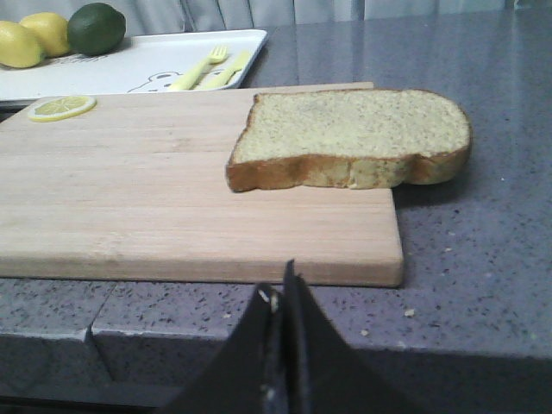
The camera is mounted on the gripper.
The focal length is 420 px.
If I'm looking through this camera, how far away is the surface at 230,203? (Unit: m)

~0.24 m

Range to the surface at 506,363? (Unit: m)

~0.16 m

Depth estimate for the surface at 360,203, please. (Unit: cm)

~23 cm

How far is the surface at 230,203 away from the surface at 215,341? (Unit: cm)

~8 cm

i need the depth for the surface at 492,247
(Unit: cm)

~21 cm

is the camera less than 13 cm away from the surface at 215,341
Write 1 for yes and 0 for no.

0

